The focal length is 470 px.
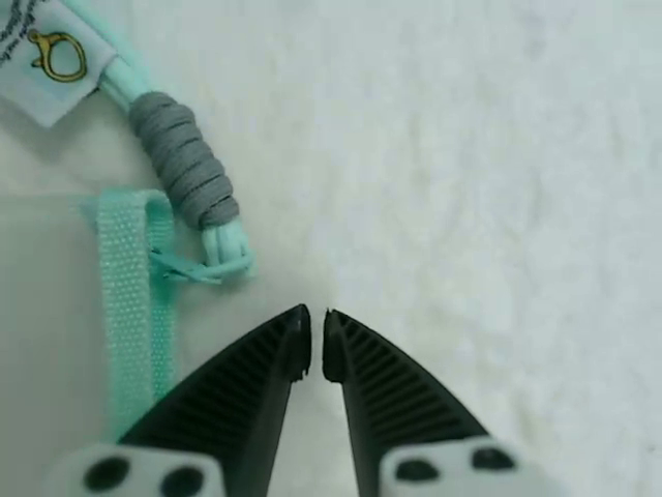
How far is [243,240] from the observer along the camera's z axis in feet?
0.50

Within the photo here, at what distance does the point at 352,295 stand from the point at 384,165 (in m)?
0.05

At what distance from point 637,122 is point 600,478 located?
0.395 feet

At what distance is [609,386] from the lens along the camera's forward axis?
0.518ft

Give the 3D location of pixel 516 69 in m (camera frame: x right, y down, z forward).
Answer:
(0.059, -0.060, 0.158)

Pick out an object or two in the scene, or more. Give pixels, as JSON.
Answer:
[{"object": "grey-wrapped cord", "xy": [184, 167]}]

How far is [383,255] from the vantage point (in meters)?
0.16

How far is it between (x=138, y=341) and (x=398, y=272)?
0.08 metres

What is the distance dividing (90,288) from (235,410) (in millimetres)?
86

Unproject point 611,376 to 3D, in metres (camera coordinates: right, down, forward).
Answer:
(0.091, 0.043, 0.157)

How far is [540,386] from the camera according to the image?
0.16 m

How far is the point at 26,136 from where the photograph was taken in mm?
154

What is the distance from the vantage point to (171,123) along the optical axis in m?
0.14

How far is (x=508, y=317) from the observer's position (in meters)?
0.16

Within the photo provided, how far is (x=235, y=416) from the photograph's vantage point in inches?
3.59
